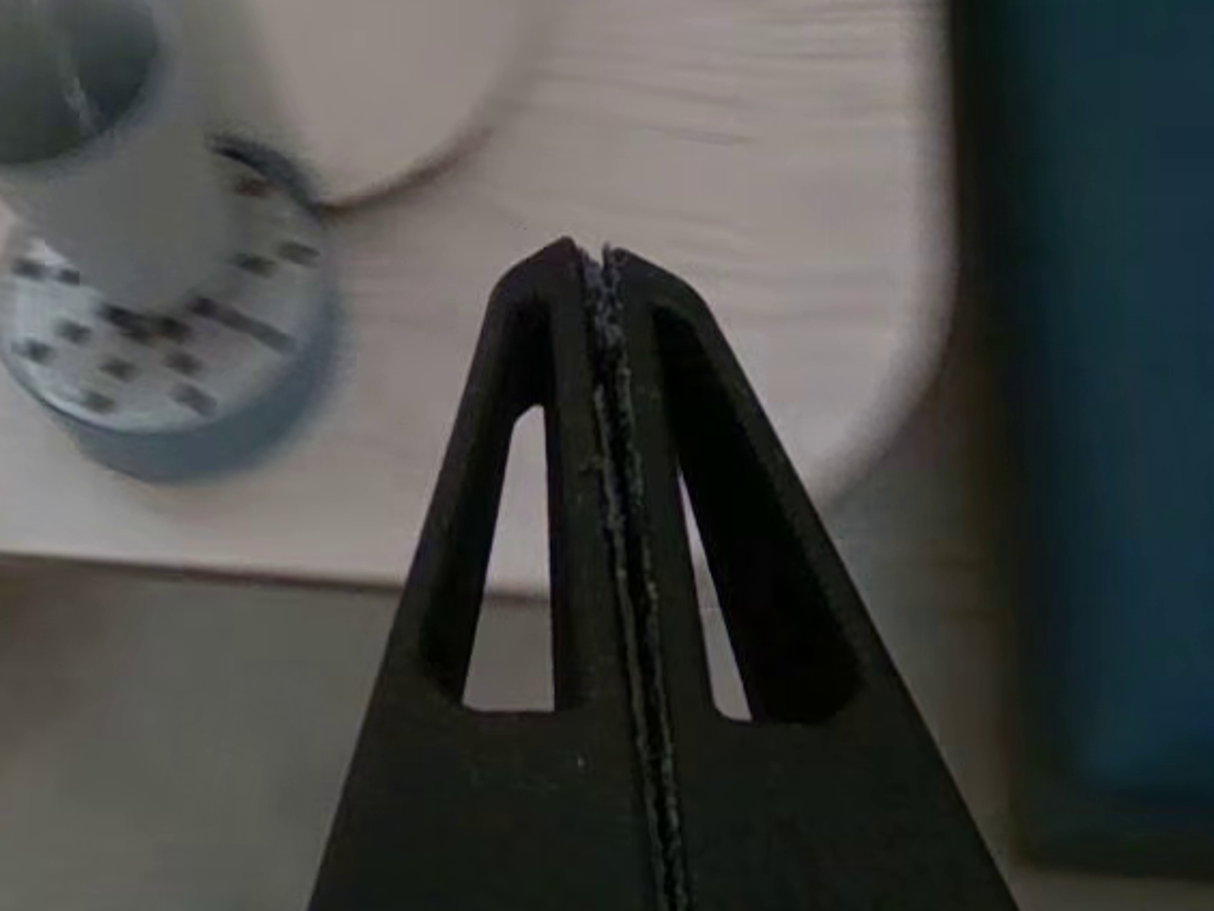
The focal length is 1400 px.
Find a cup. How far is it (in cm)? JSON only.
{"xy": [33, 35], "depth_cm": 43.5}
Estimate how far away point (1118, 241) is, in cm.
86.4
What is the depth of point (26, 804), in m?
1.228
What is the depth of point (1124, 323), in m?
0.841
